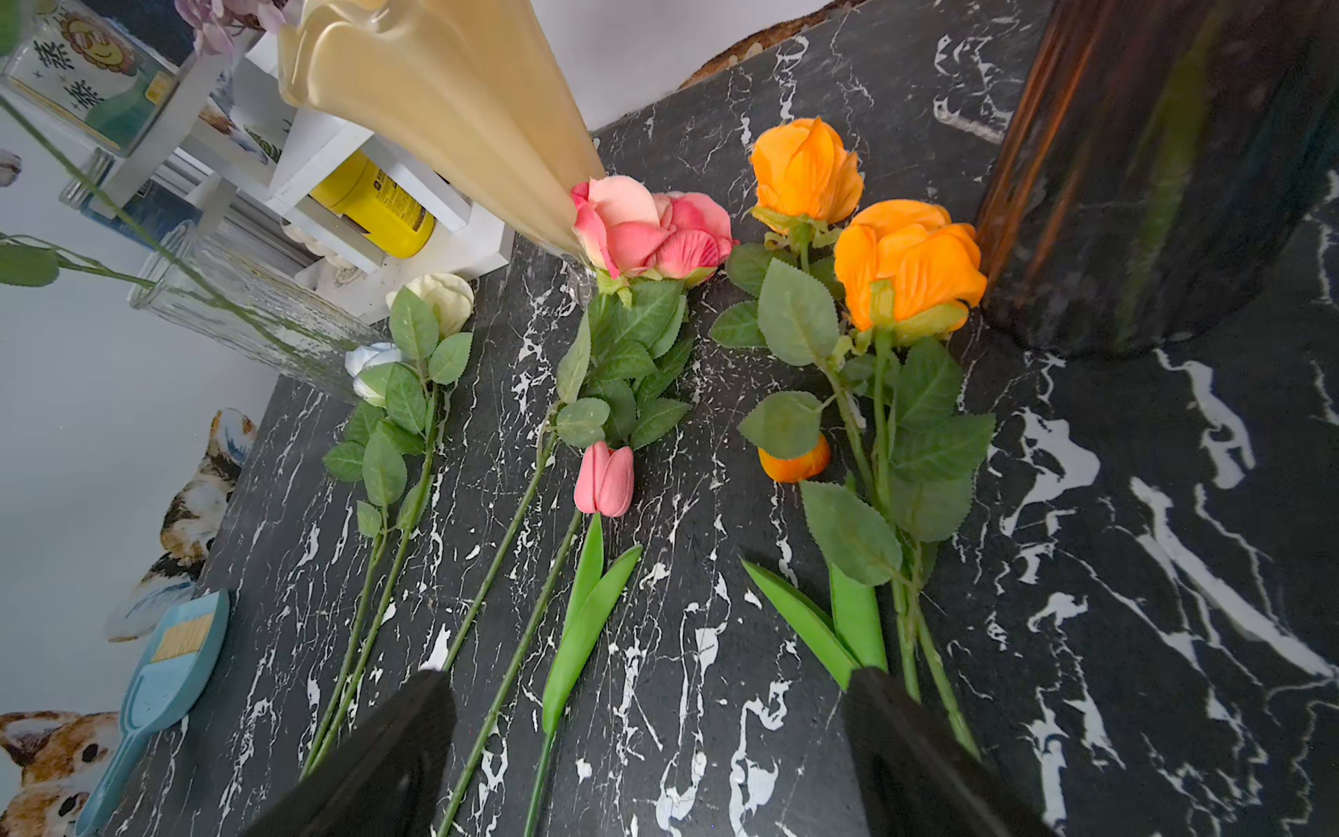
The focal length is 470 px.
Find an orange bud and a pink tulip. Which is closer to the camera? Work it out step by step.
Orange bud: at (793, 464), depth ≈ 24.5 cm
Pink tulip: at (605, 478), depth ≈ 29.2 cm
Comparison: 24.5 < 29.2
Closer to the camera: orange bud
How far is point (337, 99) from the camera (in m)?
0.223
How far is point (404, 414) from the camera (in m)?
0.437
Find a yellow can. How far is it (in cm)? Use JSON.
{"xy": [370, 203], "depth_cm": 50.3}
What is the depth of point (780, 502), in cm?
26.7
